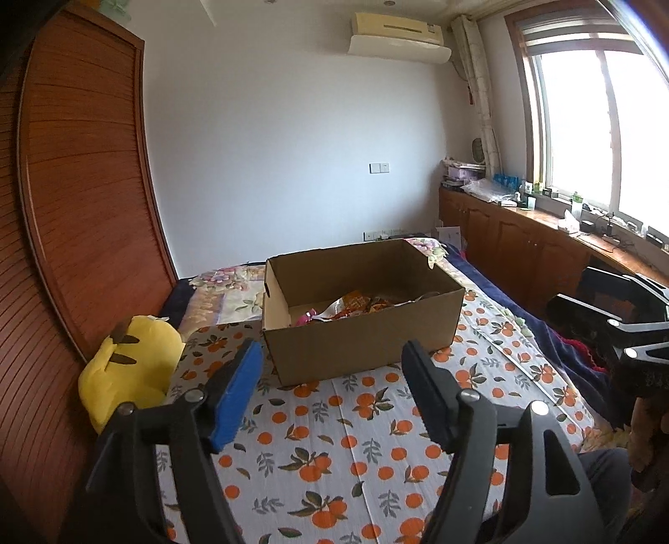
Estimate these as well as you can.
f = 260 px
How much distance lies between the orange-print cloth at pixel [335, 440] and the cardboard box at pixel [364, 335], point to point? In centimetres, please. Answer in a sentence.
That's roughly 15.0 cm.
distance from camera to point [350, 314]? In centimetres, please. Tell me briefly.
Depth: 49.6 cm.
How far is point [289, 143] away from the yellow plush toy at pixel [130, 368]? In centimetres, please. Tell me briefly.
roughly 184.4 cm
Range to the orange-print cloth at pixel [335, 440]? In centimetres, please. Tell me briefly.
About 28.7 cm from the camera.
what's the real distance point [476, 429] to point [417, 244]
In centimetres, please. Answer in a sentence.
They're about 147.5 cm apart.
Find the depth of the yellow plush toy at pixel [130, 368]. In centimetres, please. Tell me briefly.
Depth: 45.4 cm.
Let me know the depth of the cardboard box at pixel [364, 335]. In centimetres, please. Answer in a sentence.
The camera is 34.8 cm from the cardboard box at pixel [364, 335].
